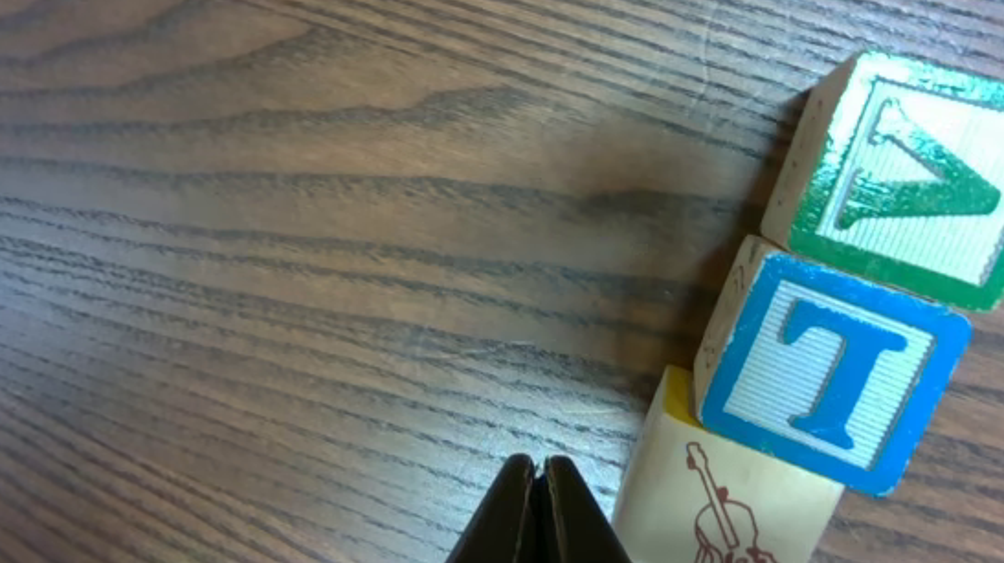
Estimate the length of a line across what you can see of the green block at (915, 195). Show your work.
True size: about 2.9 cm
Edges: (885, 283), (960, 72)
Size in pixels = sqrt((960 - 885)^2 + (283 - 72)^2) = 224 px
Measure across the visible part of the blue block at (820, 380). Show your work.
True size: about 2.9 cm
Edges: (788, 461), (860, 281)
Size in pixels = sqrt((860 - 788)^2 + (461 - 281)^2) = 194 px
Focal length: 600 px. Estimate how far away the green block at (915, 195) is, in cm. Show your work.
Distance from the camera = focal length * true size / size in pixels = 600 * 2.9 / 224 = 7.8 cm
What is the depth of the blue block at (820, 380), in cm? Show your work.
Distance from the camera = focal length * true size / size in pixels = 600 * 2.9 / 194 = 9.0 cm
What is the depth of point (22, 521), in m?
0.174
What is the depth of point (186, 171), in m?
0.144
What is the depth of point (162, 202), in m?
0.147
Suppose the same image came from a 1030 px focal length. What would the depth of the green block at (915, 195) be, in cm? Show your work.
Distance from the camera = focal length * true size / size in pixels = 1030 * 2.9 / 224 = 13.3 cm
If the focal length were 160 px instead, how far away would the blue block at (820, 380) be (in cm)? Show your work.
Distance from the camera = focal length * true size / size in pixels = 160 * 2.9 / 194 = 2.4 cm
